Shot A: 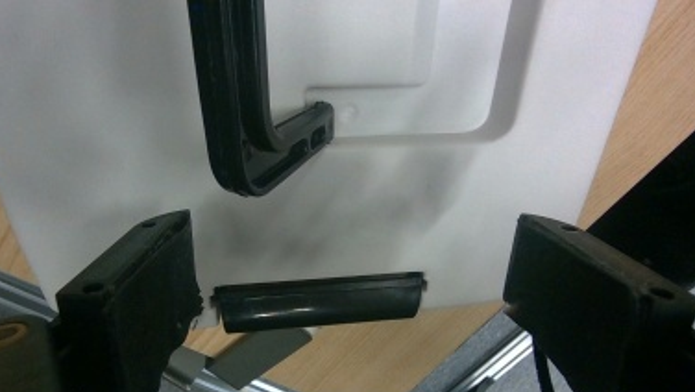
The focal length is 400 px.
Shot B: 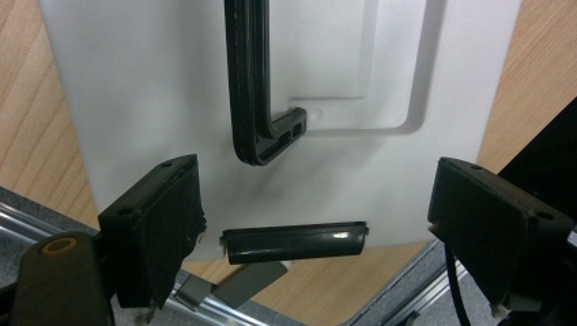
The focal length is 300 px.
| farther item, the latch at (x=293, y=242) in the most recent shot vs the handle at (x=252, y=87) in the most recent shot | the latch |
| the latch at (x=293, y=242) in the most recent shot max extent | 66 mm |
